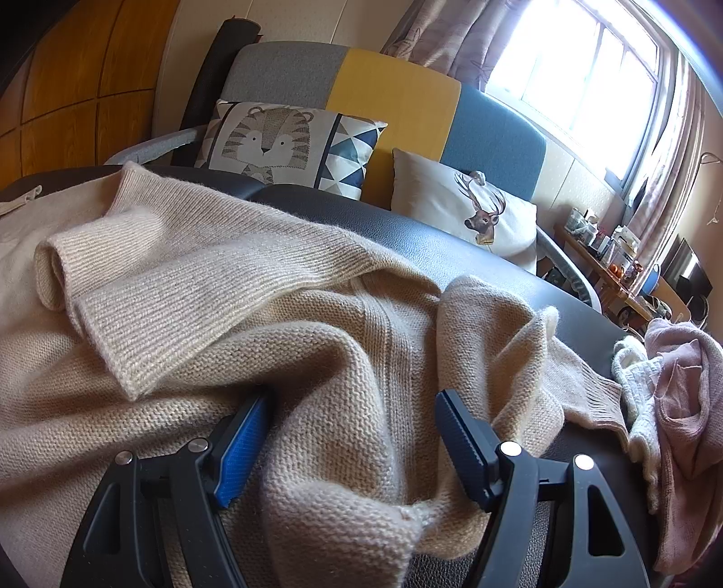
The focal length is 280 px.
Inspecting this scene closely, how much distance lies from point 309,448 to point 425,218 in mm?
657

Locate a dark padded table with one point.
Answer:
(452, 235)

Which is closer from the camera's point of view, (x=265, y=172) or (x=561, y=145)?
(x=265, y=172)

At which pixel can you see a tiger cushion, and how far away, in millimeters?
(271,140), 598 millimeters

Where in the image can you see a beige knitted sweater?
[316,316]

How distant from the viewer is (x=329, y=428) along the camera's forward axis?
83 mm

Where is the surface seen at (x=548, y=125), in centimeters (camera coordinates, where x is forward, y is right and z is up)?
(78.1, 85.6, 83.3)

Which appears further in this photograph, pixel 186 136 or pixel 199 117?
pixel 199 117

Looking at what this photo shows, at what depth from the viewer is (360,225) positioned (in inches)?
11.76

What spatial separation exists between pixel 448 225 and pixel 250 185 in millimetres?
504

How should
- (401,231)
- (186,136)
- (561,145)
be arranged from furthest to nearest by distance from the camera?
(561,145) > (186,136) > (401,231)

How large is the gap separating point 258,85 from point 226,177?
617mm

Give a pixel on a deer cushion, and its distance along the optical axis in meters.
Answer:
[470, 212], 0.644 meters

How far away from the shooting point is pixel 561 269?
62.0 cm

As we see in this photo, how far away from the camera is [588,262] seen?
81.6cm

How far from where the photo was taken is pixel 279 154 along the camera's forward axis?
2.002 ft

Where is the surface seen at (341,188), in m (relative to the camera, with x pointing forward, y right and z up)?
(0.663, -0.040, 0.323)

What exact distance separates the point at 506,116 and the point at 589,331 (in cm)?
76.6

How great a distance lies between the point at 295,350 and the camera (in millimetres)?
96

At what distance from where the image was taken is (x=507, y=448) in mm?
67

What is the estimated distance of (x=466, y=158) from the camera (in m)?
0.71
